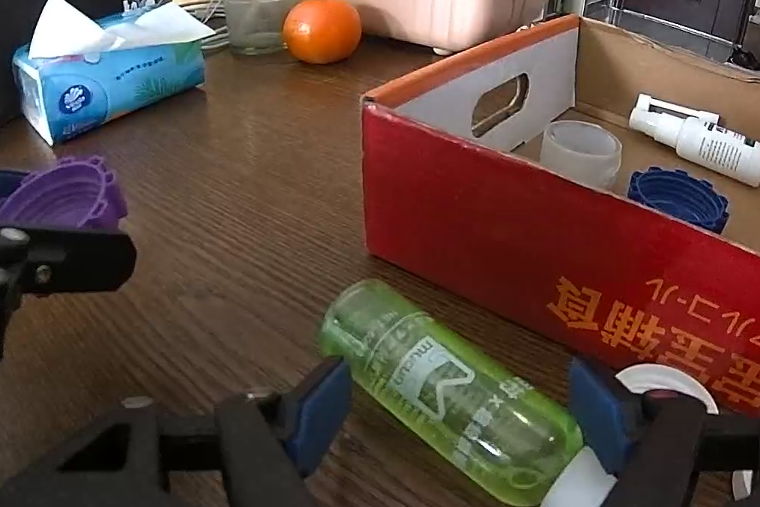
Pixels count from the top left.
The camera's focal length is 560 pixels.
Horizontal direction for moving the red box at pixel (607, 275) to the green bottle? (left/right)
left

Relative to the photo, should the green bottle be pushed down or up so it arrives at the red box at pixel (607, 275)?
up

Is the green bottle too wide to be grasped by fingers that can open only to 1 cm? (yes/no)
yes

